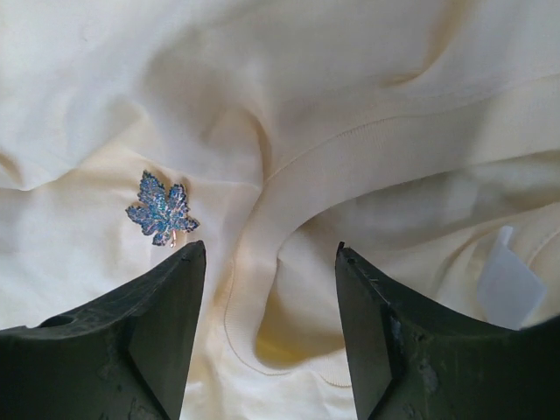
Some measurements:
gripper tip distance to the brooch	7 cm
